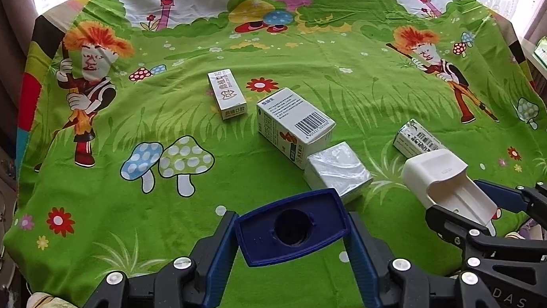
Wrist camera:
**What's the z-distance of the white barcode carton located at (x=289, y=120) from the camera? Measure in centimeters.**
approx. 21.4 centimeters

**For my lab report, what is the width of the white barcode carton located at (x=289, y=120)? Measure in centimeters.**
approx. 7.3 centimeters

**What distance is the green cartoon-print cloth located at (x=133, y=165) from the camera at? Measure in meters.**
approx. 0.214 meters

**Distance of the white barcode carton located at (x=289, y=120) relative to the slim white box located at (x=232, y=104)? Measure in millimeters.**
approx. 79 millimeters

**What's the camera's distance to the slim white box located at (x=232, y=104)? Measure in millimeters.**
approx. 256 millimeters

